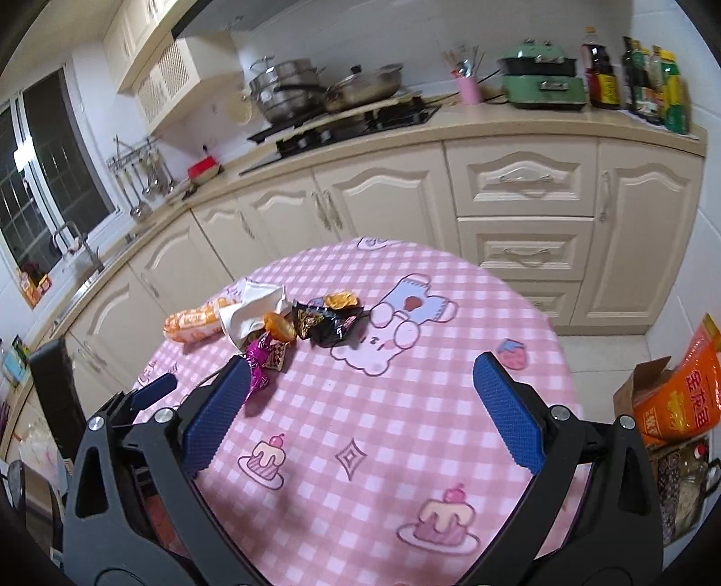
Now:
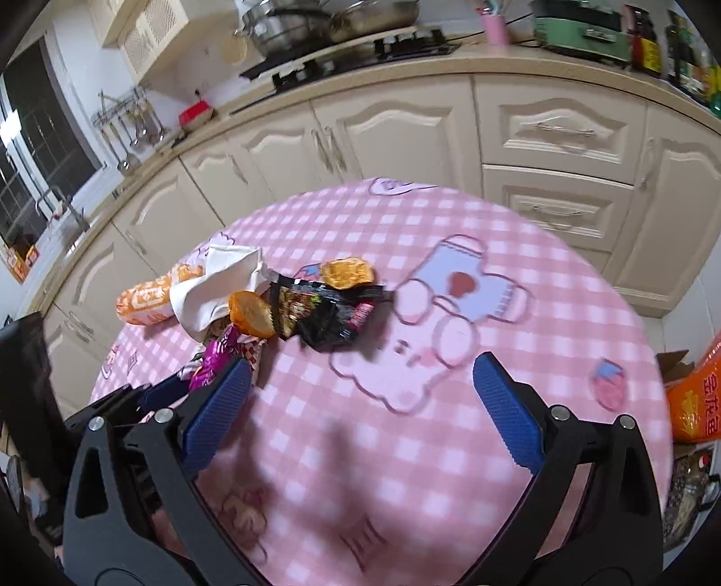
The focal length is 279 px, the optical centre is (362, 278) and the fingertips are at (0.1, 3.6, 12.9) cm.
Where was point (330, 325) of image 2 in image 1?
[331, 330]
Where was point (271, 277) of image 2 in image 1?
[292, 304]
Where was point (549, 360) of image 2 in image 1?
[466, 341]
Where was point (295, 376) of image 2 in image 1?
[308, 362]
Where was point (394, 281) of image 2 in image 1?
[371, 304]
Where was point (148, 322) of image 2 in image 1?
[190, 340]
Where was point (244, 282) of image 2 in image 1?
[273, 307]
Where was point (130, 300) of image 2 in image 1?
[178, 321]
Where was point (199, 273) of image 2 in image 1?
[235, 302]
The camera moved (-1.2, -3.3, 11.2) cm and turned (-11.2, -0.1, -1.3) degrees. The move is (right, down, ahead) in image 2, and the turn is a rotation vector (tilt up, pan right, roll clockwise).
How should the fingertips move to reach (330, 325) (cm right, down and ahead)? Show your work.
Match in image 1: (331, 330)
Lens distortion: small
With the camera's turn undone = (331, 330) rotated by (11.2, 0.1, 1.3) degrees = (331, 274)
Disparity in y = 274 - 325 = -51 px
Pixels from centre = 274 - 278 = -4 px
Depth = (focal length * move down - pixels from centre * move ahead) / disparity = (279 * (-3.3) - (-4) * 11.2) / (-51) = (-920.7 - (-44.8)) / (-51) = -875.9 / (-51) = 17.2 cm
Right of the camera = (x - centre x) * depth / focal length = (330 - 362) * 17.2 / 279 = -2.0 cm
Down from the camera = (y - centre y) * depth / focal length = (325 - 278) * 17.2 / 279 = 2.9 cm
Offset = (right, down, depth) - fingertips = (-2.0, 2.9, 17.2) - (0.1, 3.6, 12.9) = (-2.1, -0.7, 4.3) cm
Between the fingers? no
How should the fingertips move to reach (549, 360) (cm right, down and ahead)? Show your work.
Match in image 1: (466, 341)
Lens distortion: too large to triangulate
Estimated depth ≈ 12.4 cm
Right of the camera ≈ 10.4 cm
Down from the camera ≈ 4.6 cm
Offset = (right, down, depth) - fingertips = (10.4, 4.6, 12.4) - (0.1, 3.6, 12.9) = (10.3, 1.0, -0.5) cm
Between the fingers? no
